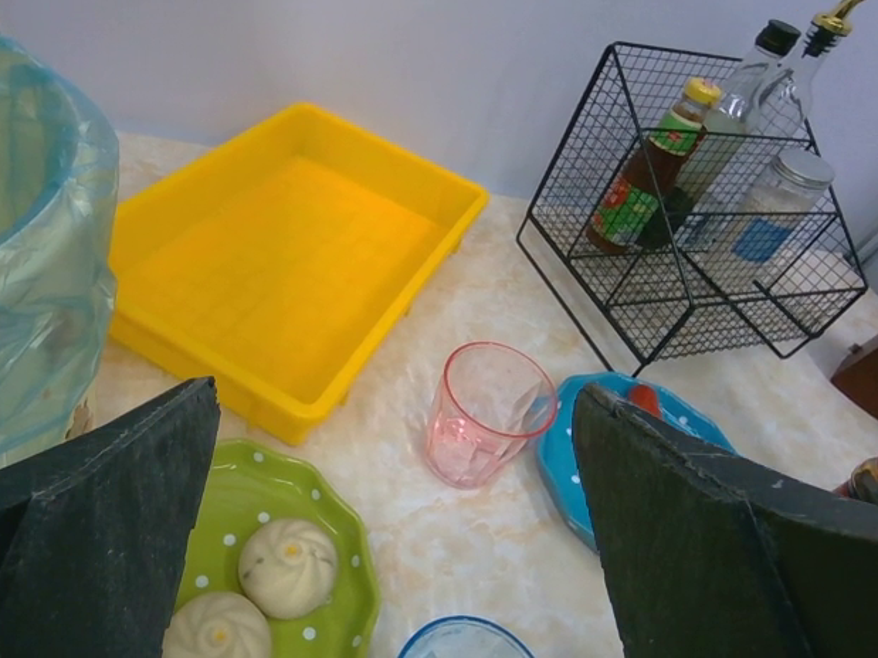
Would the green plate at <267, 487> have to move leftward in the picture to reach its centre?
no
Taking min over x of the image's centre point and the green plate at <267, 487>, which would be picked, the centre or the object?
the object
